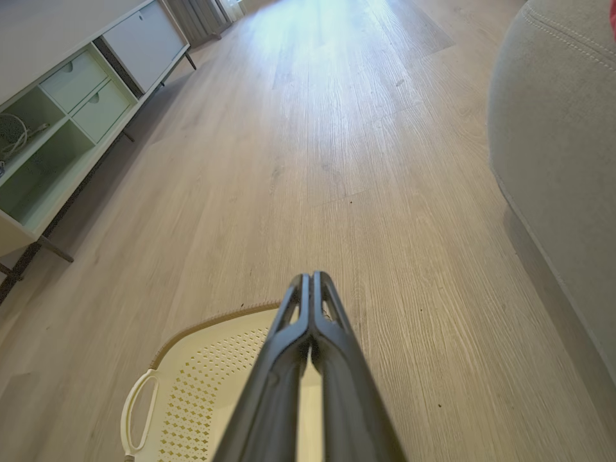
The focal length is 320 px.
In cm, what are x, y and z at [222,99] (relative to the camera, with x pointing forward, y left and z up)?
(173.0, 46.2, 71.2)

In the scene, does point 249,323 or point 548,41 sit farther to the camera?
point 249,323

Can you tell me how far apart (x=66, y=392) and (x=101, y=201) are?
0.975m

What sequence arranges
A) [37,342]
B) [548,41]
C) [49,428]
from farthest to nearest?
[37,342] → [49,428] → [548,41]

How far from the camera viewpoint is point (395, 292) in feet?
1.873

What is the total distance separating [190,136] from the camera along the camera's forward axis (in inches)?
61.49

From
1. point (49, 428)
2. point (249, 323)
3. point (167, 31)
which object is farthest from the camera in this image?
point (167, 31)

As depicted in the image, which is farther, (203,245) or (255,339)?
(203,245)

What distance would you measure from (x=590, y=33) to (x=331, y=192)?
607 millimetres

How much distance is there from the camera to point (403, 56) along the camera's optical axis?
1187mm

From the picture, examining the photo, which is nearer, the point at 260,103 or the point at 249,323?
the point at 249,323

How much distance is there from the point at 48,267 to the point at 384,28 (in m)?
1.786

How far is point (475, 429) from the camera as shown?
1.309ft

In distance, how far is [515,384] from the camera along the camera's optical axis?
0.411 meters

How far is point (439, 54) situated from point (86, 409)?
4.708 ft

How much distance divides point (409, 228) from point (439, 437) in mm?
368

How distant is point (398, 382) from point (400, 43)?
1298mm

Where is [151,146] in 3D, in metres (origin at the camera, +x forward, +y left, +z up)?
(1.715, 0.847, 0.454)

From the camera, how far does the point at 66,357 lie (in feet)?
2.781

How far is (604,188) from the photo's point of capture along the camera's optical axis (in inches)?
9.68

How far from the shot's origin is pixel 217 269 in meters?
0.819

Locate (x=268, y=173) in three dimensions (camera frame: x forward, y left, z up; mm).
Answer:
(1026, 127, 183)

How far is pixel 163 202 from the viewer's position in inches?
47.36
